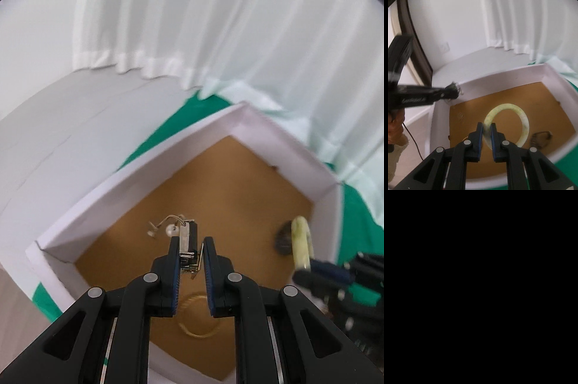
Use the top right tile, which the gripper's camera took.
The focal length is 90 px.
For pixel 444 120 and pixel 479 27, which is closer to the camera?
pixel 444 120

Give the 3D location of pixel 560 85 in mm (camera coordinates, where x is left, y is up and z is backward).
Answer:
(-263, 39, -220)

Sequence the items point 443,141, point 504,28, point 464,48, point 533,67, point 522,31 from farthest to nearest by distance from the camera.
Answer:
1. point 464,48
2. point 504,28
3. point 522,31
4. point 533,67
5. point 443,141

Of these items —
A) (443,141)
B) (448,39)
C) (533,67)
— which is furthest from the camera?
(448,39)

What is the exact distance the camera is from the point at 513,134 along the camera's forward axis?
0.749ft

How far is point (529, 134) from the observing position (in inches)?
8.70

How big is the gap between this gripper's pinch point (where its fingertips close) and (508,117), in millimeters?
162

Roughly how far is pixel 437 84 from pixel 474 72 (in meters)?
0.274

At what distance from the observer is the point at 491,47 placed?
82.9 cm

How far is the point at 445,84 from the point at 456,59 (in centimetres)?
39.0

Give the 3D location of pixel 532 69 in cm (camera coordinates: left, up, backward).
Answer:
(-19.1, 10.2, -29.8)

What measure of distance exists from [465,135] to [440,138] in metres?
0.087

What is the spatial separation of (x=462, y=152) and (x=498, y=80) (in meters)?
0.280

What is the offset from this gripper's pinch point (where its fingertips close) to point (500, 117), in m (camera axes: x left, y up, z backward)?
(-0.048, -0.026, -0.150)

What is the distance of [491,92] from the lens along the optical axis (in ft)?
1.127

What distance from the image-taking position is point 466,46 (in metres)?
0.788

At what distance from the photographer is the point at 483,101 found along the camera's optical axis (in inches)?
13.68

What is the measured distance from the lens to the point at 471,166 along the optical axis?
0.629 ft

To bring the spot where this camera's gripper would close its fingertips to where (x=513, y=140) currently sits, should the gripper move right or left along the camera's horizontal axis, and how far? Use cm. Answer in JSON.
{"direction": "right", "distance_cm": 7.9}

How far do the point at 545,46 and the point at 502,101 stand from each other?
0.397 m

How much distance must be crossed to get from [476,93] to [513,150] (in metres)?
0.281

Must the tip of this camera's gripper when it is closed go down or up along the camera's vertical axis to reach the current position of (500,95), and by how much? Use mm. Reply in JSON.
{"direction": "up", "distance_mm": 41}

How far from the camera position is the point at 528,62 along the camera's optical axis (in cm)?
51.6

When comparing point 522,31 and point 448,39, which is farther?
point 448,39

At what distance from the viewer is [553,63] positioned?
36.7 centimetres

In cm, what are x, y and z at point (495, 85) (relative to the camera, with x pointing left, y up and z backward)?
(-4.5, 3.6, -32.4)

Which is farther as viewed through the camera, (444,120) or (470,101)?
(470,101)
